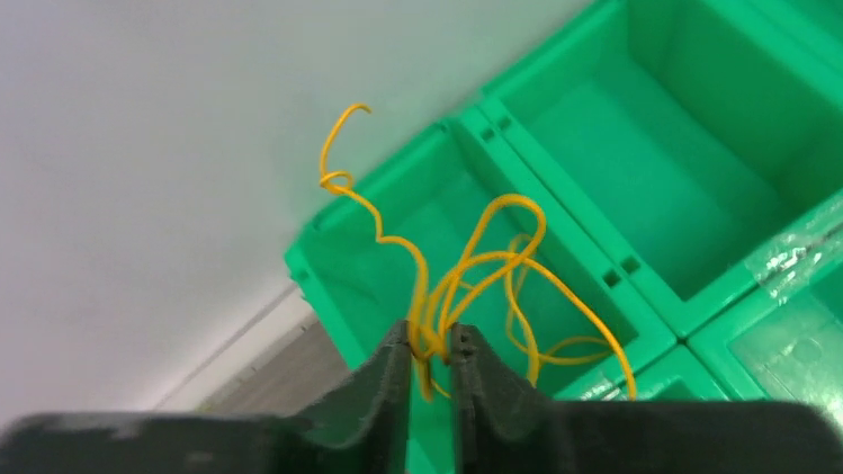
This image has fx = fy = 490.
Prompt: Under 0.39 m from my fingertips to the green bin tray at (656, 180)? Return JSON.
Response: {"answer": true}

